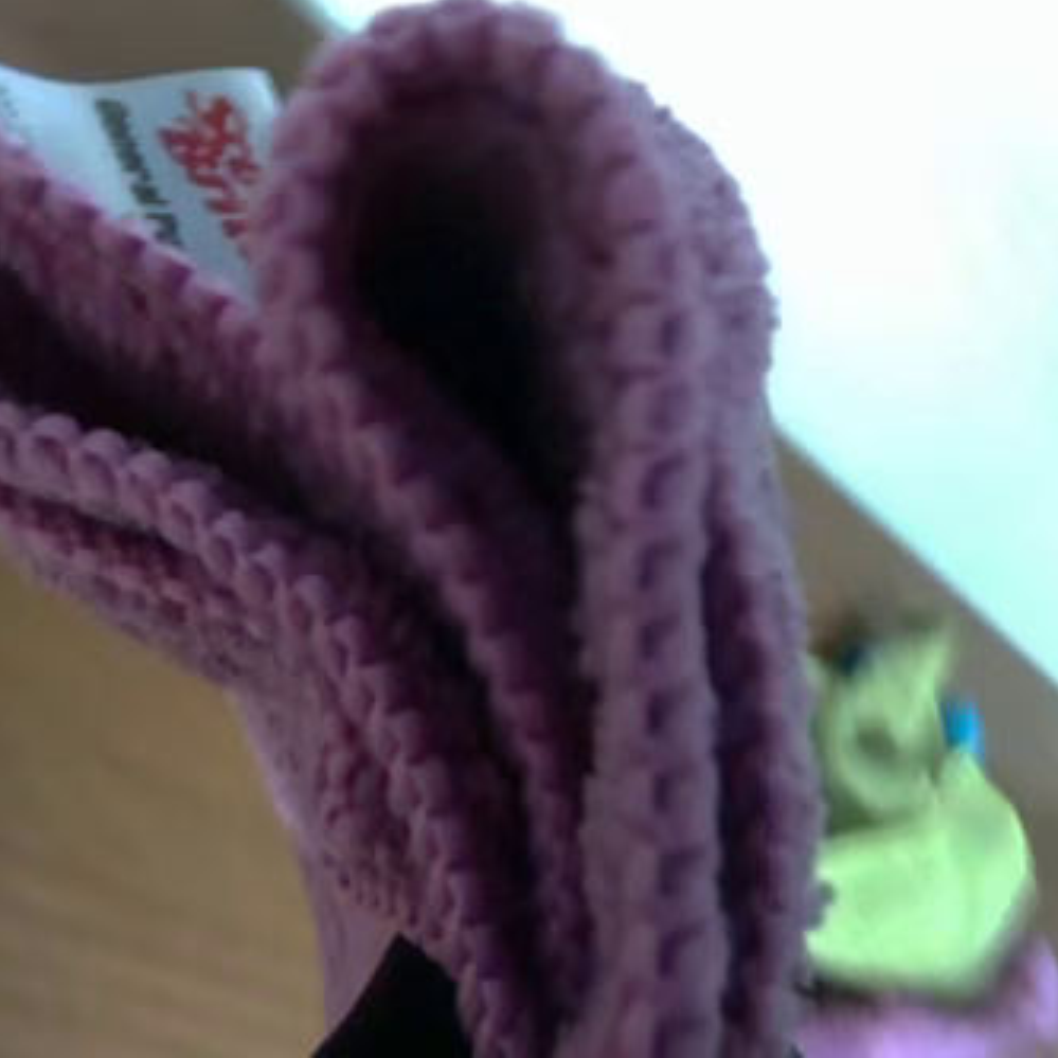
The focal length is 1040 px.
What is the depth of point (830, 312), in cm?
50.2
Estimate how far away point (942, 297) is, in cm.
47.8
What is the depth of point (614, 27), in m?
0.37
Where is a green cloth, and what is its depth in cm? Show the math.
Position in the image: (926, 868)
Edge pixels: (921, 630), (921, 989)
Apparent size = 989 - 630 = 359 px
Real size ≈ 18.0 cm
Distance from the camera = focal length * real size / apparent size = 1040 * 18.0 / 359 = 52.1 cm
